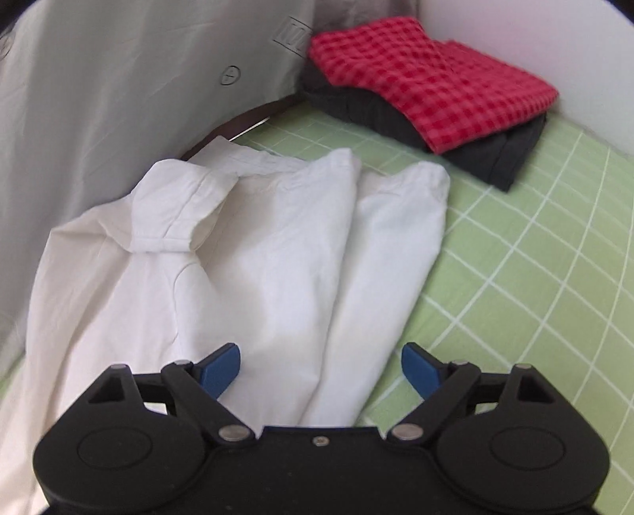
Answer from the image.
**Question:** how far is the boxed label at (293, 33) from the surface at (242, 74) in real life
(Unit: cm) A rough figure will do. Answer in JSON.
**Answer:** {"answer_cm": 8}

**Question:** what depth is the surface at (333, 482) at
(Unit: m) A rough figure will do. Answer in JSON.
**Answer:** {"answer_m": 0.04}

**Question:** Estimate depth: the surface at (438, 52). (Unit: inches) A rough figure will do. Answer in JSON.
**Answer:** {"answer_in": 9}

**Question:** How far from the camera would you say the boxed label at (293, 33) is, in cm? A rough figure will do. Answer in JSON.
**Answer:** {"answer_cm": 25}

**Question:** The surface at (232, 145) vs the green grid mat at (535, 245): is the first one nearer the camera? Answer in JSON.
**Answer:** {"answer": false}

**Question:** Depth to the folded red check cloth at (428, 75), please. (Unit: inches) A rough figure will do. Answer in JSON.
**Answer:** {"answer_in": 9}

